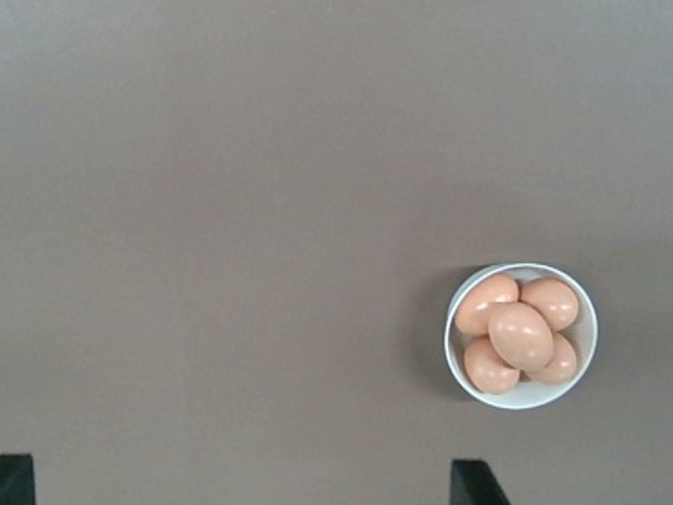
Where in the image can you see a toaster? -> I can't tell, because I don't see any toaster.
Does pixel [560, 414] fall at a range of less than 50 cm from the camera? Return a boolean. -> false
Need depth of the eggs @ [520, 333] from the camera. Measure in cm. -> roughly 53.2 cm
